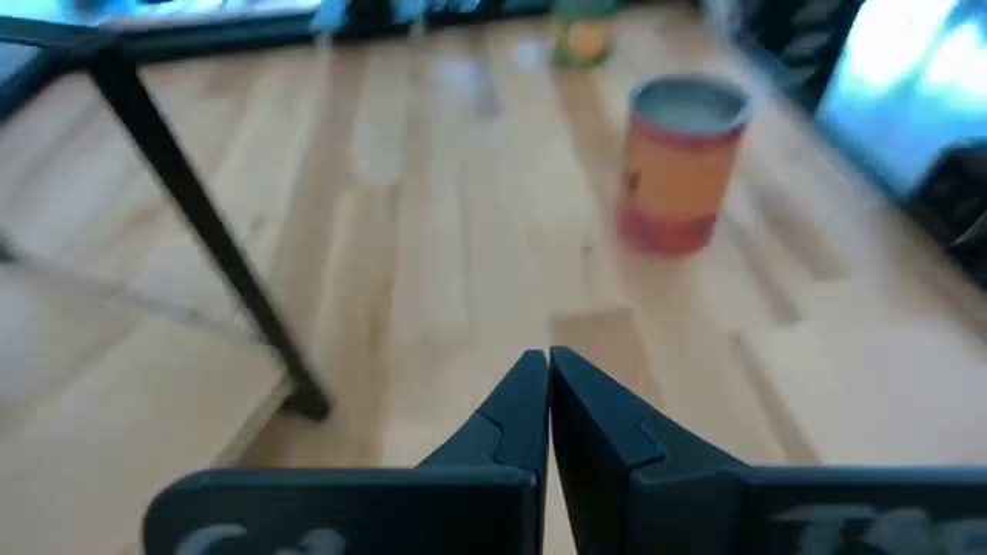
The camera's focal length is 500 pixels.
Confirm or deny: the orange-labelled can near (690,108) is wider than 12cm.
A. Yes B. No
B. No
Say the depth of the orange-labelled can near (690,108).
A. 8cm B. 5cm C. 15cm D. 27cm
D. 27cm
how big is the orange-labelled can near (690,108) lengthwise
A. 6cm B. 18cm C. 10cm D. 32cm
C. 10cm
